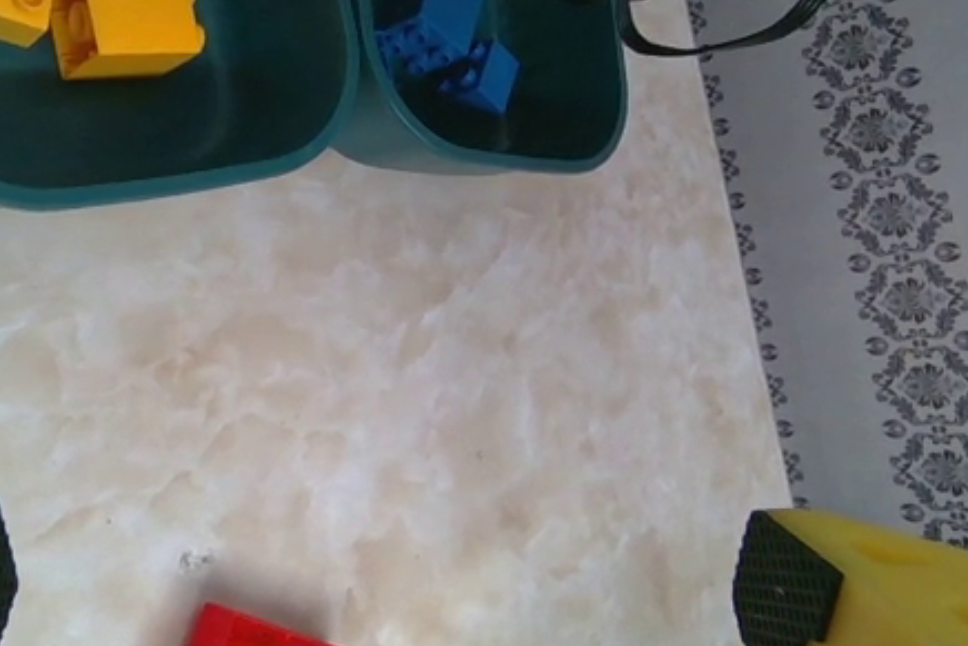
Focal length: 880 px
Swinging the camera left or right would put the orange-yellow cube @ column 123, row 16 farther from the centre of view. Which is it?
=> right
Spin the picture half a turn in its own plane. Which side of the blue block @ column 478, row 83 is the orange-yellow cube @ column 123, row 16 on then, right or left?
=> right
